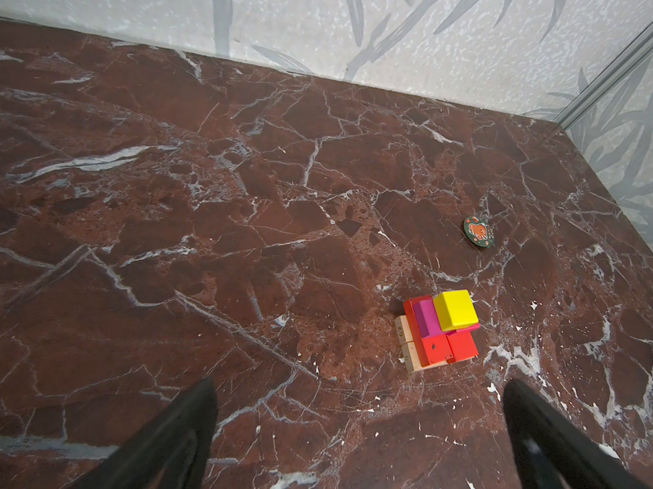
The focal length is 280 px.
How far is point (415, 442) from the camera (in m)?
0.252
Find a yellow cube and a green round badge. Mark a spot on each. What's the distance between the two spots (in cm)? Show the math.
Yellow cube: at (453, 304), depth ~ 25.9 cm
Green round badge: at (478, 232), depth ~ 40.4 cm
Difference in the image plane ~ 10.4 cm
Depth difference = 40.4 - 25.9 = 14.5 cm
Total distance = sqrt(difference in the image plane**2 + depth difference**2) = sqrt(10.4**2 + 14.5**2) = 17.8 cm
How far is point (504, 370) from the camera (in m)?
0.320
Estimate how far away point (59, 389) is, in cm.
19.1
